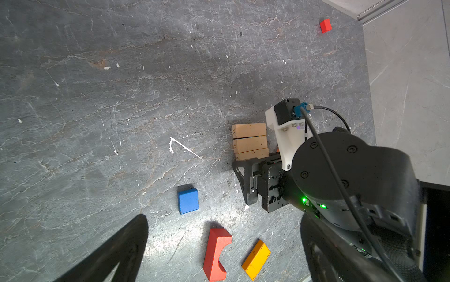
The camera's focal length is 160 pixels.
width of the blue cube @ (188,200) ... 3 centimetres.
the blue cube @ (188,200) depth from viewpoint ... 25 centimetres.
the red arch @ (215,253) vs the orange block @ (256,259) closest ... The red arch.
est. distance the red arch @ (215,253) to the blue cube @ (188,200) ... 9 centimetres.
